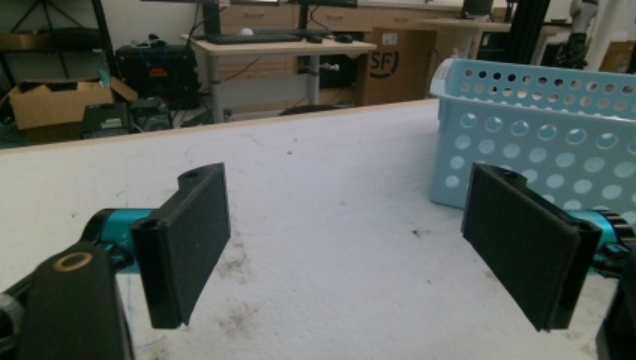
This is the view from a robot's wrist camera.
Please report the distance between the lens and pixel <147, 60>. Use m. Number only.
2.34
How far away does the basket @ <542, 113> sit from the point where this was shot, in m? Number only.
0.20
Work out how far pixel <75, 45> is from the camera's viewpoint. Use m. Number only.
2.27
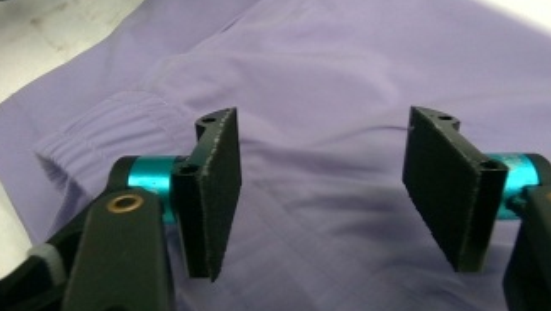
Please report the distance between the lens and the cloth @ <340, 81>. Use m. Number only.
0.16
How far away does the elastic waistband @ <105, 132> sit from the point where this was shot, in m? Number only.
0.13
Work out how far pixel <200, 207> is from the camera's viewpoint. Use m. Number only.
0.08
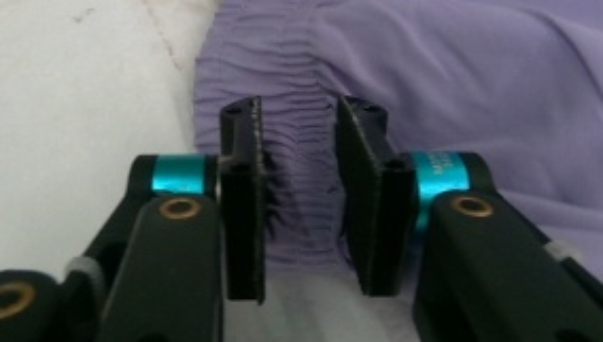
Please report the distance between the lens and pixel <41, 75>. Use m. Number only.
0.13
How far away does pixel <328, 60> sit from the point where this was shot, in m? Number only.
0.12
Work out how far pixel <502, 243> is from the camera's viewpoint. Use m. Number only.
0.07
